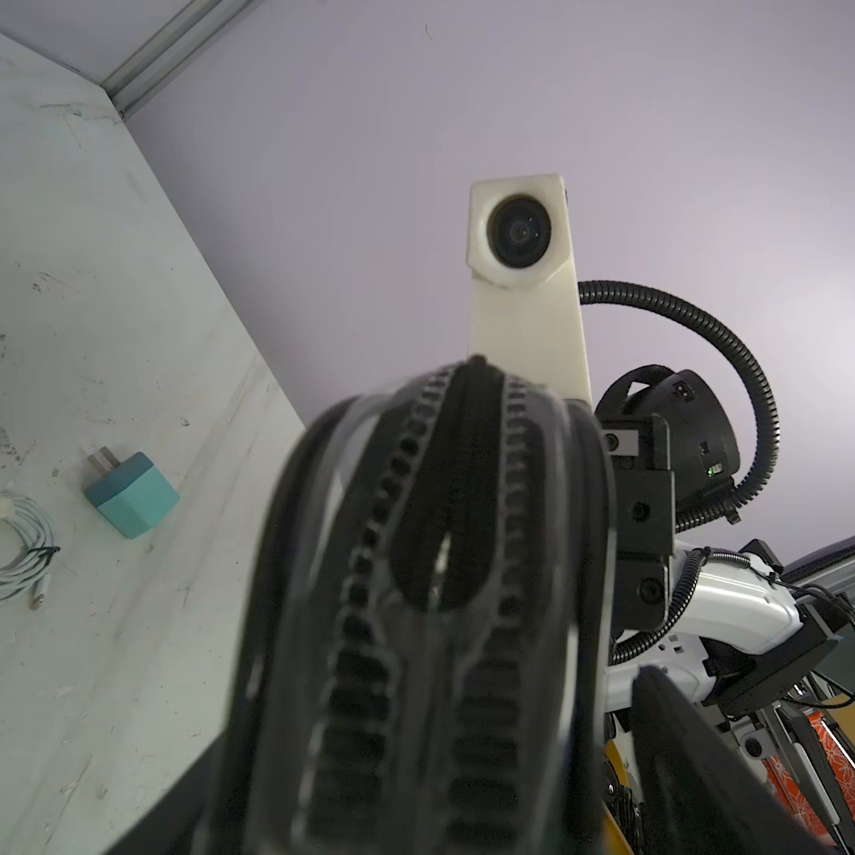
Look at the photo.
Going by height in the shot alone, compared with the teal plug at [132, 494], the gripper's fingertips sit lower.
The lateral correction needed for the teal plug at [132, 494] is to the left.
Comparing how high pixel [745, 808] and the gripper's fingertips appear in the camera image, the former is lower.
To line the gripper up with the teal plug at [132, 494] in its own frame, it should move 24.4cm to the left and 11.0cm down.
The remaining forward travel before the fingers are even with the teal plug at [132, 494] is 22.2cm.
